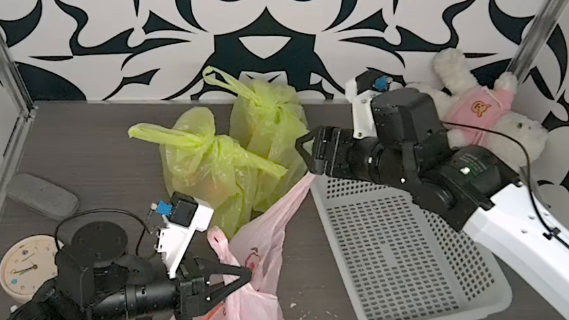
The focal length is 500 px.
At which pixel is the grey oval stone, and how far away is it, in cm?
(56, 203), 100.8 cm
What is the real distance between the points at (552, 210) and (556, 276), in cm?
74.2
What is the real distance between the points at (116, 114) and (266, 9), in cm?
44.6
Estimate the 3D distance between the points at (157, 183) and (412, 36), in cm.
65.9
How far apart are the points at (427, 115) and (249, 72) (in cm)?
71.7
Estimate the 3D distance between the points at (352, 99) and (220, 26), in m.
0.52
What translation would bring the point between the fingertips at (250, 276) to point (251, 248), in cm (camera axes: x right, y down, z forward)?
0.5, 0.0, 18.4
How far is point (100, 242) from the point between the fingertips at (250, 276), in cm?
20.3
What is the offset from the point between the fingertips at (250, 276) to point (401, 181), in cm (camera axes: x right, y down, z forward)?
17.5, -12.2, -4.4
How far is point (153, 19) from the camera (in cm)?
109.6
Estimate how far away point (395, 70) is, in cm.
121.3
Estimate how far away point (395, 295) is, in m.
0.91
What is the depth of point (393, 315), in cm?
89.1
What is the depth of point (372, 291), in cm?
92.1
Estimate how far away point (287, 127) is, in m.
0.96
